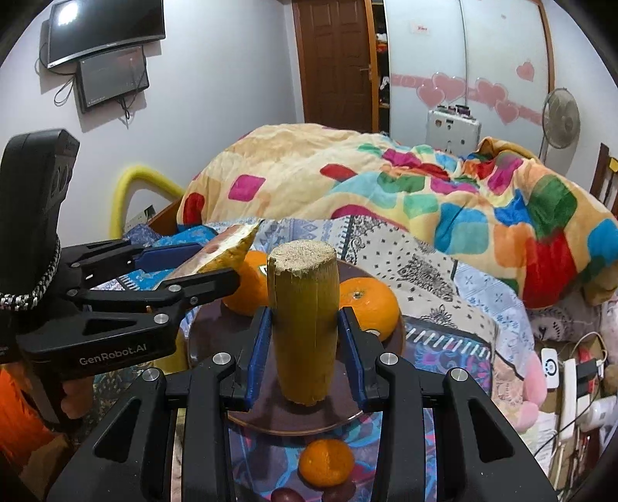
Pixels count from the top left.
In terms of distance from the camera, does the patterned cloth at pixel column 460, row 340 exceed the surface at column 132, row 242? Nope
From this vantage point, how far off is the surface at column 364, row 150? Its depth is about 0.712 m.
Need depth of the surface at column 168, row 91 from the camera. 1.022 m.
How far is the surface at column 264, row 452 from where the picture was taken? 0.132 m, roughly.
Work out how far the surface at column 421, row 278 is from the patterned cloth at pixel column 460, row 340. approx 0.114 m
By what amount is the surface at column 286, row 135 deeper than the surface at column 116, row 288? Just about 0.431 m.
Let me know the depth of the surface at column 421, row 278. 0.282 m.
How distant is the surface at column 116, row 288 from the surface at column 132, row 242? About 0.331 m, straight-line.
